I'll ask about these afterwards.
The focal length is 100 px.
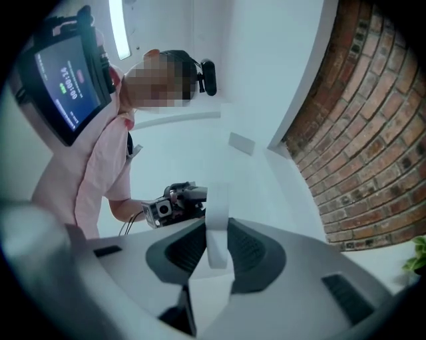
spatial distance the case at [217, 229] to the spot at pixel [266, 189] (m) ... 0.652
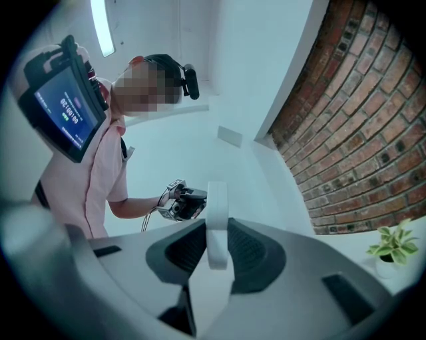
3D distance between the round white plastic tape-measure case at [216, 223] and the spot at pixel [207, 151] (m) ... 0.766
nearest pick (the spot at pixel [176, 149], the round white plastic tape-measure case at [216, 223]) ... round white plastic tape-measure case at [216, 223]
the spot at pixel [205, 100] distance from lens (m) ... 1.112
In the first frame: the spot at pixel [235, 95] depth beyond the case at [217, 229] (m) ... 0.875
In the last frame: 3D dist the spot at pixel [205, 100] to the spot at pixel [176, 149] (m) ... 0.790
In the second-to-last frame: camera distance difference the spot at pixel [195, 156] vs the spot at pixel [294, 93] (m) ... 0.465
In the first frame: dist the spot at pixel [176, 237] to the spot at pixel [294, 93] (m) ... 0.642
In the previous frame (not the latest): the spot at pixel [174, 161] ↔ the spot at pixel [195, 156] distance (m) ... 0.171
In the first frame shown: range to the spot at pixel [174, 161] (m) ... 0.774
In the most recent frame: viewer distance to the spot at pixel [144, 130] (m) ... 0.922
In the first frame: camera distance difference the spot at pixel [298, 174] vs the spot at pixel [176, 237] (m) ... 0.480
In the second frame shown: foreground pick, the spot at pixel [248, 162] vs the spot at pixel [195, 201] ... spot at pixel [195, 201]
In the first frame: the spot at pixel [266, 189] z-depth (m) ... 0.649
